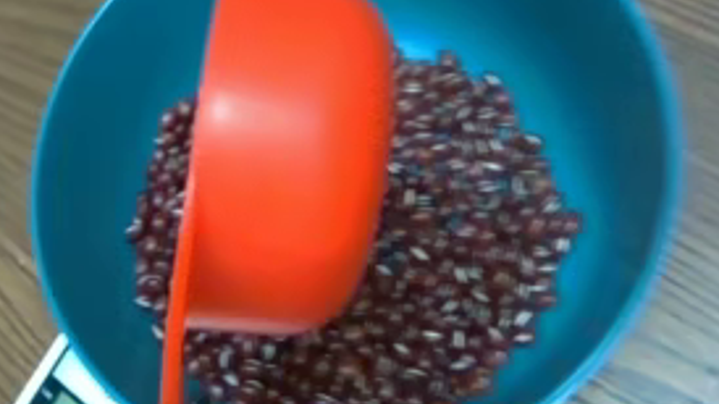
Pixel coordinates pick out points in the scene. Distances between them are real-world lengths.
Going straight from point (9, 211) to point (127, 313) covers 13.2 cm.
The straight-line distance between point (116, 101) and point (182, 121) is 2.6 cm.
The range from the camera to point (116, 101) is 26.6 cm.
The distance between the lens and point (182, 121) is 28.4 cm.
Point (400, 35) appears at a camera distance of 29.3 cm.
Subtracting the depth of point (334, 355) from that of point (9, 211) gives 9.9 cm.
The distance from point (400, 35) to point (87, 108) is 10.7 cm.
